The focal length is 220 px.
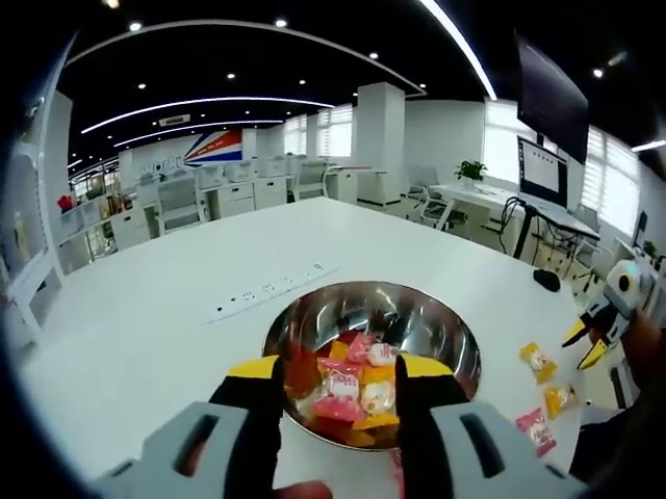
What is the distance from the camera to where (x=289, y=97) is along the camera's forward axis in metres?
4.141

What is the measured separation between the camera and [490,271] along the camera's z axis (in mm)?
467

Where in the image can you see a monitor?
(543, 172)

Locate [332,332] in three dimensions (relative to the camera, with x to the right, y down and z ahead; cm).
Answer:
(-0.9, 8.9, 23.8)

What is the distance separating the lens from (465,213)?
2136 millimetres

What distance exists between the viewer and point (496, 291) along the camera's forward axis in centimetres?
38.9

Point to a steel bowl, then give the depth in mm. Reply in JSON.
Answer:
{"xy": [312, 329], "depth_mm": 228}

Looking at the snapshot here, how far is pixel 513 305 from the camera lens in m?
0.341

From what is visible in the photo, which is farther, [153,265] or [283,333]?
[153,265]

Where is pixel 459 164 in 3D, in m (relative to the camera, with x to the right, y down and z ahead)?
(2.493, -1.857, 3.847)

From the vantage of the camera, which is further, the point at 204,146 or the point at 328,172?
the point at 204,146

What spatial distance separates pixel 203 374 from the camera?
21.3 centimetres

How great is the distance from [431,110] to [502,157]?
6.119ft

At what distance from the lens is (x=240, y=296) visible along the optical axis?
1.227 ft

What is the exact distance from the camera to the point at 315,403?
0.168m

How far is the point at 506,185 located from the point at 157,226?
545.5 cm

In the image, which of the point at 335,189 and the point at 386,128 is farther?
the point at 386,128

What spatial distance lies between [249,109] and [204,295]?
262.73 inches

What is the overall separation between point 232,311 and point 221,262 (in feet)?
0.676
